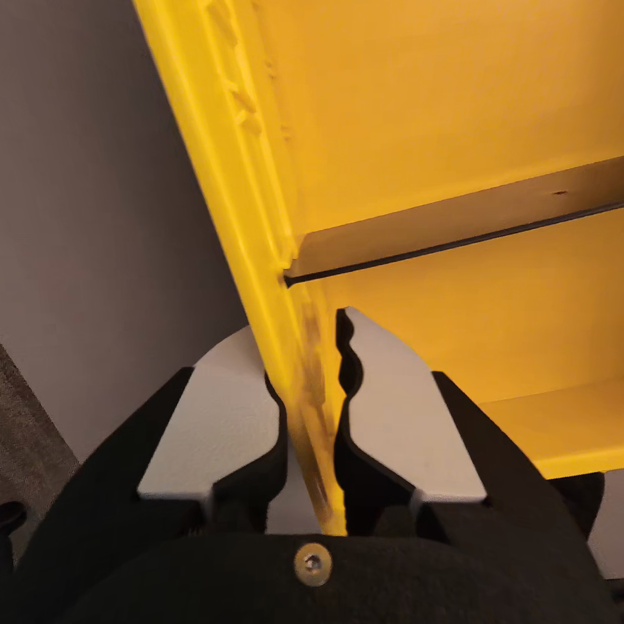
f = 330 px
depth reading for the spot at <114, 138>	16.1 cm
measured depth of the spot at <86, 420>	22.2 cm
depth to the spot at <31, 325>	19.6 cm
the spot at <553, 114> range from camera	15.2 cm
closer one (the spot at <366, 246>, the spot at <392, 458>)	The spot at <392, 458>
